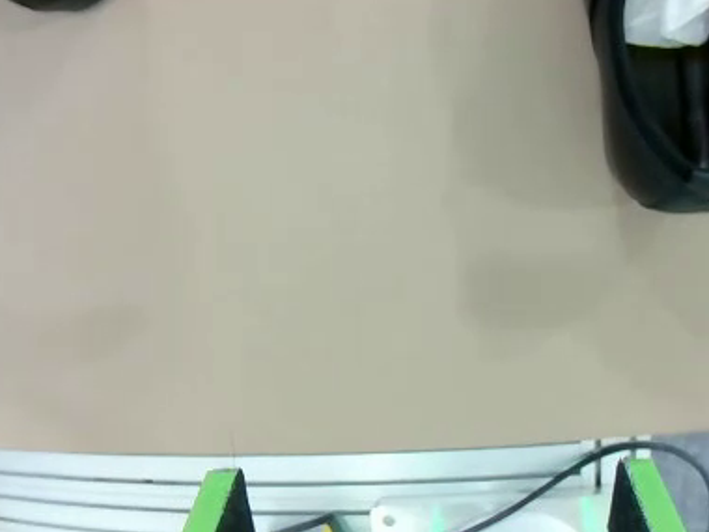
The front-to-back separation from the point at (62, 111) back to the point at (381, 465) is 6 in.
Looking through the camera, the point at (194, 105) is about 15 in away.
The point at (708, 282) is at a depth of 14 in.
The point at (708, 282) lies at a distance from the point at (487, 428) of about 6 in.
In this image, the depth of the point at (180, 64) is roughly 15 in.
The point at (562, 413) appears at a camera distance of 15 in.
